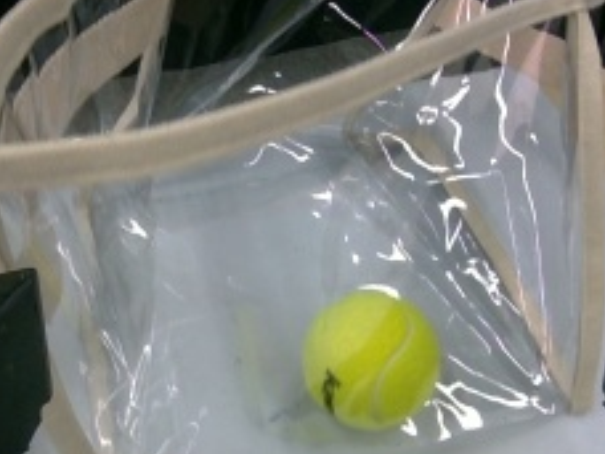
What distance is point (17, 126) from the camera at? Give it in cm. 19.1 centimetres.
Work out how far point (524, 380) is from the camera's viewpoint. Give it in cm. 31.3 centimetres.
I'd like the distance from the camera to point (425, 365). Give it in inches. 10.0 inches.
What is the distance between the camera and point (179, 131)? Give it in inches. 4.9 inches.
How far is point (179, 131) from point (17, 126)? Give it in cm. 9.8 centimetres.
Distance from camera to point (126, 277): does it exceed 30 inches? No.
